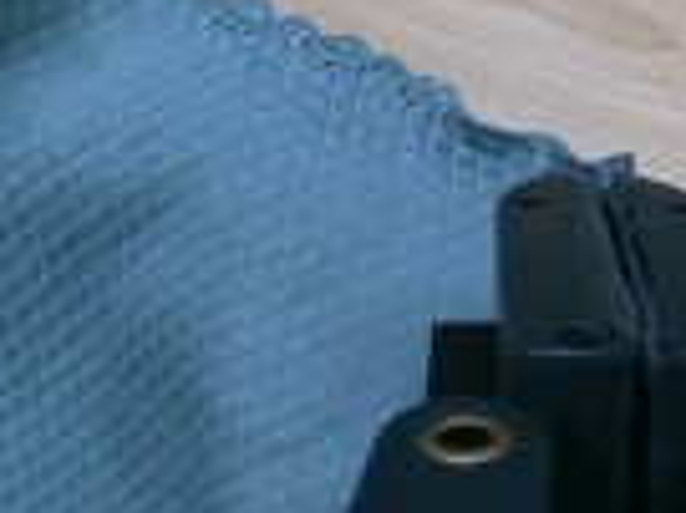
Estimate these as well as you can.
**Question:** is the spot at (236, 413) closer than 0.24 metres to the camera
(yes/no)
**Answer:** Yes

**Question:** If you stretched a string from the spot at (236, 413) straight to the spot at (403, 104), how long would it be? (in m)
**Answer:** 0.035 metres

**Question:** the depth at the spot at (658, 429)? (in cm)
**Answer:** 7.5 centimetres

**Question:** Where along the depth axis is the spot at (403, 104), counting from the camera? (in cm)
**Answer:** 11.4 centimetres

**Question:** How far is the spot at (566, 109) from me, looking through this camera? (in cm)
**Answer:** 20.3 centimetres

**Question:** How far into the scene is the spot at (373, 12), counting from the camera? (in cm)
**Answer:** 22.4 centimetres

